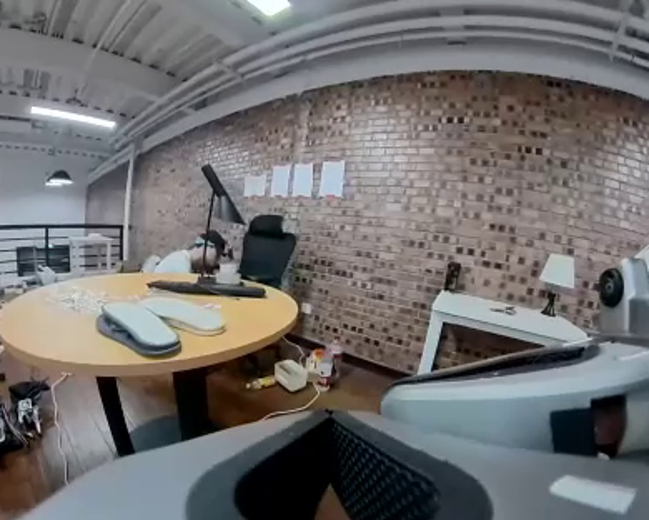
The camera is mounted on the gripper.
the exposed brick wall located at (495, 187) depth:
146.5 cm
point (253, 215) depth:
253.9 cm
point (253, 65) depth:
210.5 cm
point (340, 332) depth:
204.5 cm
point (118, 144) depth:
398.6 cm
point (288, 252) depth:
184.5 cm
